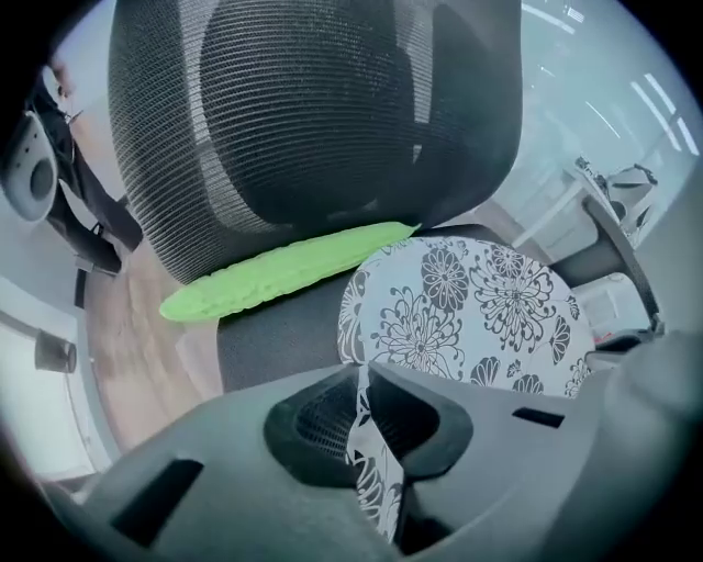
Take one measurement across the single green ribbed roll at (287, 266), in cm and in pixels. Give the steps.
Physical size ≈ 4.7 cm
Edges: (280, 247), (296, 290)
Apparent size = √((296 - 280)² + (290 - 247)²) = 46 px
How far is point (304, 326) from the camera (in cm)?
15.6
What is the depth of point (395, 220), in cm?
22.2
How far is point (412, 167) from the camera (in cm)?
15.5
